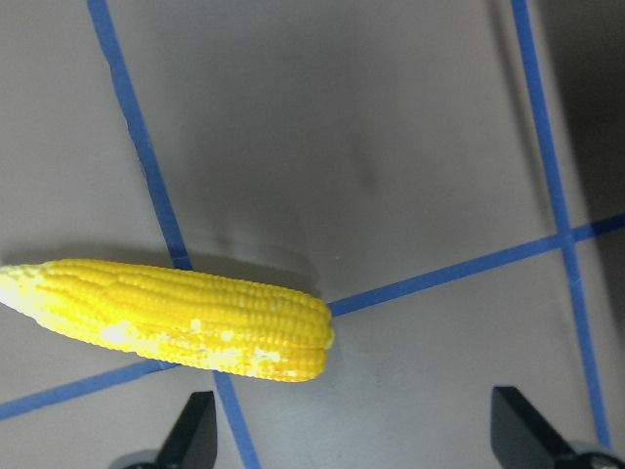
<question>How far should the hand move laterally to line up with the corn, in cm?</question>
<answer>7.3 cm to the left</answer>
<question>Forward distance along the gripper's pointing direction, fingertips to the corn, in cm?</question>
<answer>7.3 cm</answer>
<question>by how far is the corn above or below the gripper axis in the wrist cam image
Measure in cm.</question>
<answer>0.6 cm up</answer>
